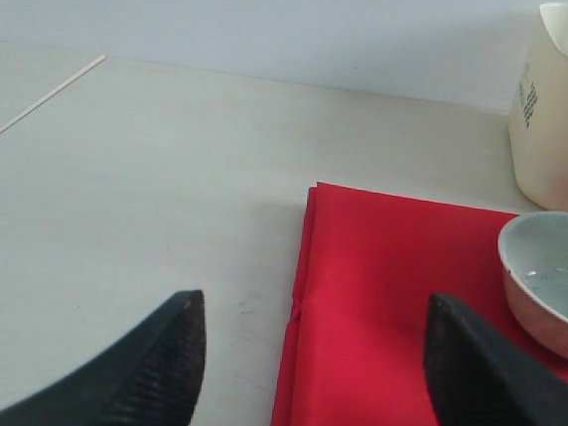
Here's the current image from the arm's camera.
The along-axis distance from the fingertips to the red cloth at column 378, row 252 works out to 0.24 m.
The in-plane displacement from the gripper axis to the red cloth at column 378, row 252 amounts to 0.05 m right and 0.10 m down.
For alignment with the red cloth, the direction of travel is right.
